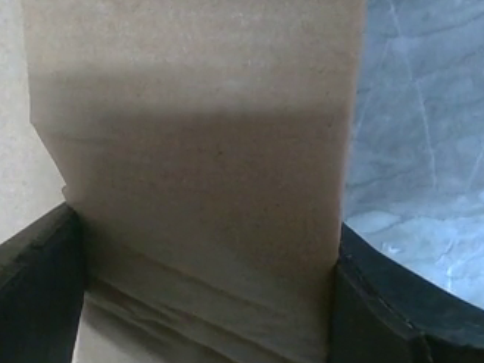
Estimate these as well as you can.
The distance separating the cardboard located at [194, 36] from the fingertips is 2.4 inches.
